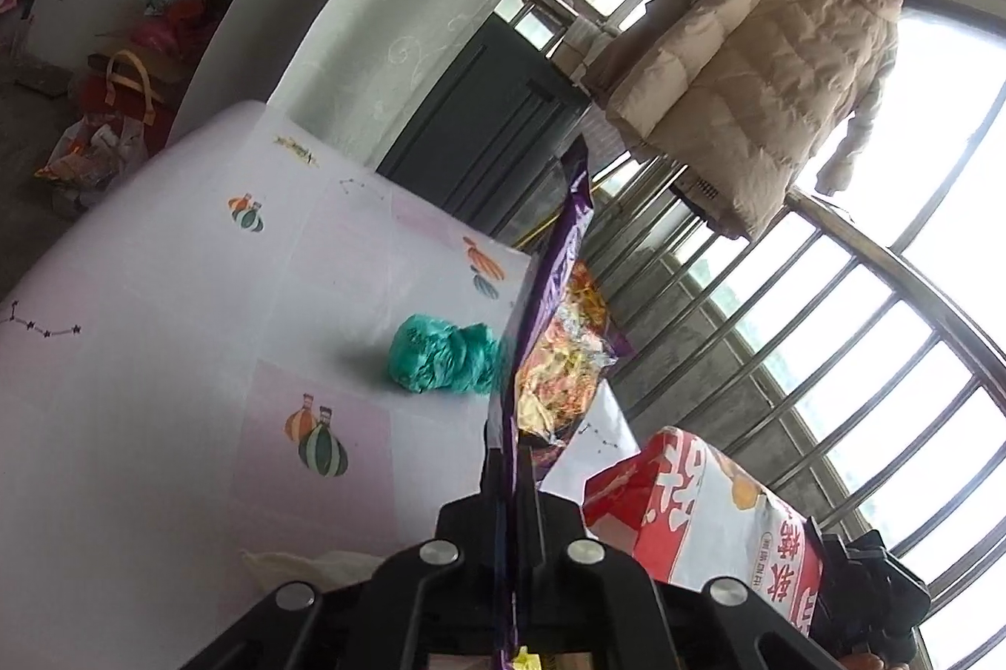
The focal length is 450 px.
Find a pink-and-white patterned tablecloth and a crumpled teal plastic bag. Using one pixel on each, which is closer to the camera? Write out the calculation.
Pink-and-white patterned tablecloth: pixel (154, 329), depth ≈ 19.0 cm
Crumpled teal plastic bag: pixel (444, 360), depth ≈ 31.1 cm
Depths: 19.0 < 31.1
Answer: pink-and-white patterned tablecloth
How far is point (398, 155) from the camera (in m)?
0.898
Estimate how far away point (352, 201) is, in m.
0.458
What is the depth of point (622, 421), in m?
0.497
